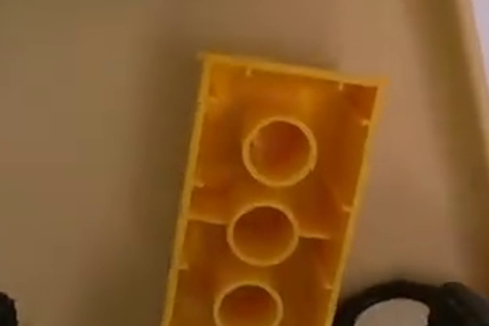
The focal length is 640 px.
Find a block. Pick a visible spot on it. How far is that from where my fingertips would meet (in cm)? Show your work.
Where the fingertips would meet: at (224, 323), depth: about 9.5 cm
Block: at (281, 131), depth: about 12.3 cm
Ahead = object depth - fingertip depth = 12.3 - 9.5 = 2.8 cm
Right of the fingertips: about 1.1 cm
Down from the fingertips: about -2.7 cm
Straight-line distance = sqrt(ahead^2 + right^2 + down^2) = sqrt(2.8^2 + 1.1^2 + (-2.7)^2) = 4.0 cm
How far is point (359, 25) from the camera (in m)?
0.134
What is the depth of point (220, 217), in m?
0.121
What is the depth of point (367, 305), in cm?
14.3
